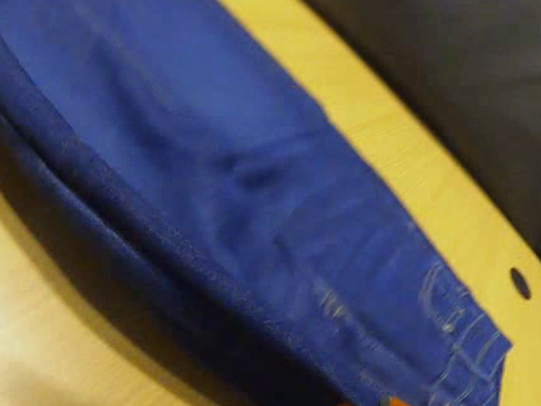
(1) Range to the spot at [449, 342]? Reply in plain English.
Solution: I'd estimate 30 centimetres.
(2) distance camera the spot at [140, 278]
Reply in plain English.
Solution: It's roughly 16 centimetres from the lens.
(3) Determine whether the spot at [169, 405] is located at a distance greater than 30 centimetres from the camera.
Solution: No
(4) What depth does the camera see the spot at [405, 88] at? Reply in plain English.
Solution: I'd estimate 58 centimetres.
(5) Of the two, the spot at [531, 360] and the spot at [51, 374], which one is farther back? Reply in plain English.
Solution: It would be the spot at [531, 360].
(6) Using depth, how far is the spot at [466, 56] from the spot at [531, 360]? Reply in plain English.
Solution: Around 48 centimetres.
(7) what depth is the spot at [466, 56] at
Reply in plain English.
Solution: The camera is 50 centimetres from the spot at [466, 56].
